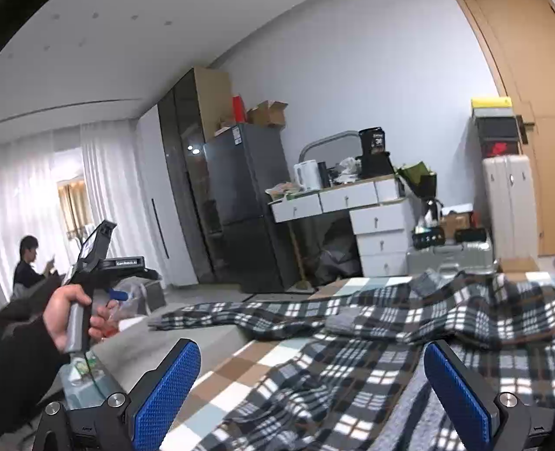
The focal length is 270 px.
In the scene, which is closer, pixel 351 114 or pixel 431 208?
pixel 431 208

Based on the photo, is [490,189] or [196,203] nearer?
[490,189]

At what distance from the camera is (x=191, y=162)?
248.8 cm

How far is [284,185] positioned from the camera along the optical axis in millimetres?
2029

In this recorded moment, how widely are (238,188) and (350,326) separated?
1782mm

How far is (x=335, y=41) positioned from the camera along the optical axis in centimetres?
183.2

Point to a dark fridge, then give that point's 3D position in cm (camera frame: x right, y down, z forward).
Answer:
[245,195], at (-24.8, -23.0, 207.6)

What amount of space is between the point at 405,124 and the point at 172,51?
2210 mm

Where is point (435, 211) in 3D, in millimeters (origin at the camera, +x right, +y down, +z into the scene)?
(912, -103, 1388)

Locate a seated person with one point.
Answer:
[28, 266]

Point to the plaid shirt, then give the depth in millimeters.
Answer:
[392,353], 351 millimeters

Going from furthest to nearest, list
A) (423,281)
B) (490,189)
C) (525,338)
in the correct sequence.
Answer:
(490,189), (423,281), (525,338)

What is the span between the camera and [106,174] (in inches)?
109.84

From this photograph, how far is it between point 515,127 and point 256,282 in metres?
2.171

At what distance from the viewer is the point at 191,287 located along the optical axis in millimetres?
2974

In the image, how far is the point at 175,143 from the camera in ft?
8.514

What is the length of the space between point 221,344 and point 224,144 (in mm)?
1866

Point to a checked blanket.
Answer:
(235,379)

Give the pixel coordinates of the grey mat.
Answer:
(175, 340)

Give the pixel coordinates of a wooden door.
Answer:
[554,126]

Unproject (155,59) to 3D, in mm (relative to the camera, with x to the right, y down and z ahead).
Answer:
(-1235, -1663, 2094)

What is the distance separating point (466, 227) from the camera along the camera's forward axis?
45.46 inches

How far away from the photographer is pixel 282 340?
0.504 meters
